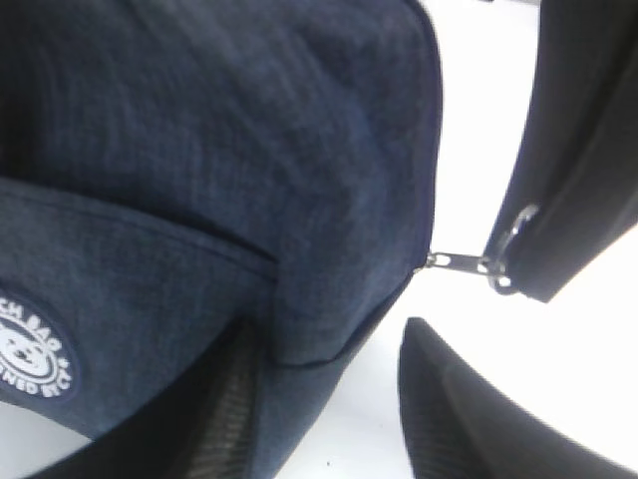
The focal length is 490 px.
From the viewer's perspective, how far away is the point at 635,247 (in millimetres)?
298

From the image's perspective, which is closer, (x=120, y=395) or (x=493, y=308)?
(x=120, y=395)

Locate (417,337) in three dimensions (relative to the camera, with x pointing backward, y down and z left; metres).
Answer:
(-0.104, 0.024, -0.021)

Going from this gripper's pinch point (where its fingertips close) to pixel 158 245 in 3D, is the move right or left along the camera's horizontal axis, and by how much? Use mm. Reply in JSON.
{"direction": "left", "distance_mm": 39}

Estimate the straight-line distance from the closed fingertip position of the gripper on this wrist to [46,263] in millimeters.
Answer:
74

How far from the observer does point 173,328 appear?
0.399 ft

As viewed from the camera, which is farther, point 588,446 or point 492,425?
point 588,446

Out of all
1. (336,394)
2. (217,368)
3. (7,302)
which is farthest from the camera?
(336,394)

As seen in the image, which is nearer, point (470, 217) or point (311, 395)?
point (311, 395)

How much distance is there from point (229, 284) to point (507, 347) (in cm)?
17.9

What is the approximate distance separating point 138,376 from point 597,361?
0.726ft

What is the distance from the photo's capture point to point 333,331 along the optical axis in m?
0.108

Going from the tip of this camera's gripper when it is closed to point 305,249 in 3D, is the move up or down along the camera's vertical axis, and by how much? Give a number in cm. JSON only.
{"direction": "up", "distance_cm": 3.0}

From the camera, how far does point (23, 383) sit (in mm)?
146

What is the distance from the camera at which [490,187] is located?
11.97 inches

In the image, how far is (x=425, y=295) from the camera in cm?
25.0

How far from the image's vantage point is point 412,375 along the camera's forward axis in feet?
0.338

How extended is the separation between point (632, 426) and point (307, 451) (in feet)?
0.506

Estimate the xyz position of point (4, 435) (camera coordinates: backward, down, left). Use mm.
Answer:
(-180, 77, 115)

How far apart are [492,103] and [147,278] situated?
1.004ft

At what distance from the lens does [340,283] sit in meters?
0.102

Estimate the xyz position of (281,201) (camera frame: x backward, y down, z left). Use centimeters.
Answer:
(-9.6, -0.4, 0.7)

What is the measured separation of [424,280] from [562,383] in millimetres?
79

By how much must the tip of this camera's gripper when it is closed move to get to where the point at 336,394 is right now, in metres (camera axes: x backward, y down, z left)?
(-0.093, 0.039, -0.005)

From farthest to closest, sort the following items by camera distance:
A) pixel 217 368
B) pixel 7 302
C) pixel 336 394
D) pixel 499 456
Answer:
pixel 336 394 > pixel 7 302 > pixel 217 368 > pixel 499 456

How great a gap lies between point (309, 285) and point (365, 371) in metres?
0.132

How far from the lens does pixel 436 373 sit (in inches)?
3.52
